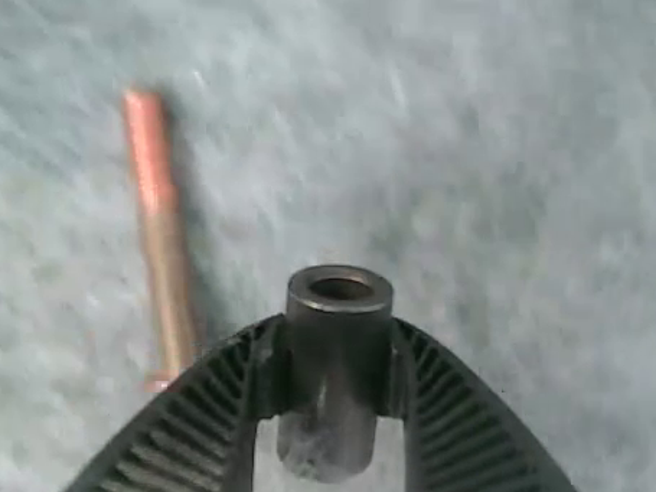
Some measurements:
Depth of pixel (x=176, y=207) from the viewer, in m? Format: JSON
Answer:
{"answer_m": 0.159}
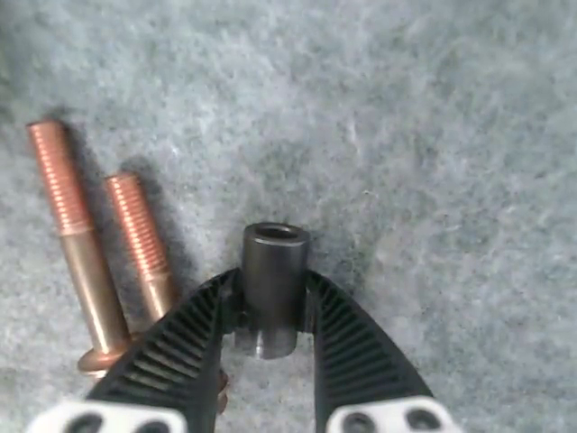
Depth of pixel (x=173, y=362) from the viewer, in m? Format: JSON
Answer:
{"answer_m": 0.090}
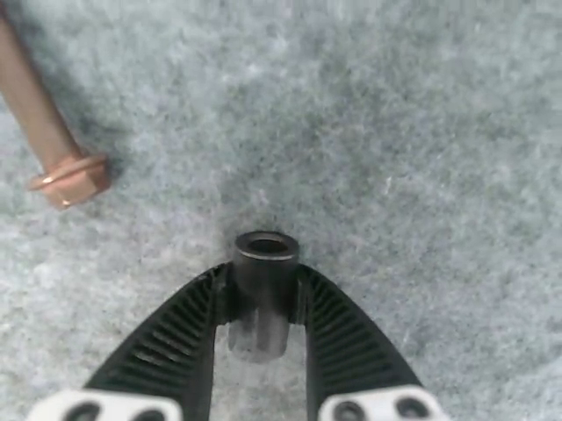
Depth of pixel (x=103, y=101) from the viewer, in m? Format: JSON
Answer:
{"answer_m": 0.103}
